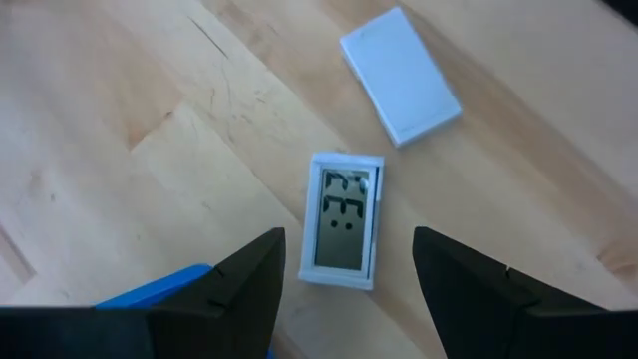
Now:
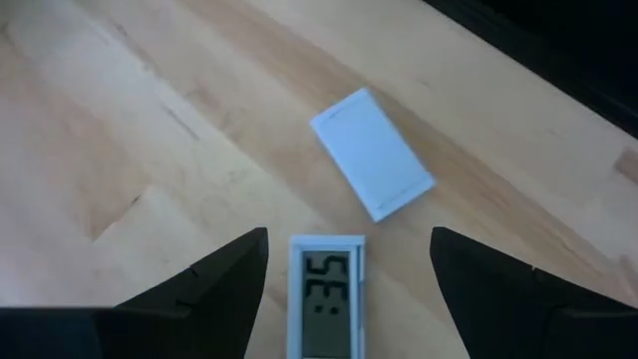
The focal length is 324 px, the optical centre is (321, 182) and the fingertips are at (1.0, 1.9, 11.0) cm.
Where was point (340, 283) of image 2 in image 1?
[356, 202]
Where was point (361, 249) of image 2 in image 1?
[380, 171]
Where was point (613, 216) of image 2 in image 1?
out of view
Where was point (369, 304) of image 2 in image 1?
[383, 225]
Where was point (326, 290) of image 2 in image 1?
[343, 207]
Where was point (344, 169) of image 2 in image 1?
[370, 91]
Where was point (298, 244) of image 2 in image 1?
[319, 162]
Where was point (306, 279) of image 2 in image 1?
[324, 196]
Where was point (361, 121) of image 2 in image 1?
[392, 41]
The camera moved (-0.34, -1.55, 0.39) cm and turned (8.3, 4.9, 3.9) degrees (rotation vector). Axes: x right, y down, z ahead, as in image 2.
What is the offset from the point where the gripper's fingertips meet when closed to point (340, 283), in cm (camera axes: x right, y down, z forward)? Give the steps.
Match in image 1: (356, 202)
Lens distortion: small
Without the rotation = (356, 202) rotated by (-8.3, -4.9, -3.9) degrees = (331, 248)
Shift in y = 248 - 283 = -35 px
Pixels from centre = 248 - 182 = 66 px
Depth = (focal length * move down - pixels from centre * move ahead) / shift = (324 * (-1.55) - 66 * 0.39) / (-35) = (-502.2 - 25.74) / (-35) = -527.94 / (-35) = 15.1 cm
Right of the camera = (x - centre x) * depth / focal length = (340 - 321) * 15.1 / 324 = 0.9 cm
Down from the camera = (y - centre y) * depth / focal length = (283 - 182) * 15.1 / 324 = 4.7 cm
From the fingertips = (right, down, depth) - fingertips = (0.9, 4.7, 15.1) - (1.0, 1.9, 11.0) = (-0.1, 2.8, 4.1) cm
Is that point where the fingertips would close? no
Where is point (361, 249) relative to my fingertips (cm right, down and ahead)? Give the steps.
Match in image 1: (380, 171)
Lens distortion: small
Without the rotation = (380, 171) rotated by (-8.3, -4.9, -3.9) degrees = (353, 215)
Shift in y = 215 - 249 = -34 px
Pixels from centre = 215 - 182 = 33 px
Depth = (focal length * move down - pixels from centre * move ahead) / shift = (324 * (-1.55) - 33 * 0.39) / (-34) = (-502.2 - 12.87) / (-34) = -515.07 / (-34) = 15.1 cm
Right of the camera = (x - centre x) * depth / focal length = (361 - 321) * 15.1 / 324 = 1.9 cm
Down from the camera = (y - centre y) * depth / focal length = (249 - 182) * 15.1 / 324 = 3.1 cm
From the fingertips = (right, down, depth) - fingertips = (1.9, 3.1, 15.1) - (1.0, 1.9, 11.0) = (0.9, 1.2, 4.1) cm
Is that point where the fingertips would close? no
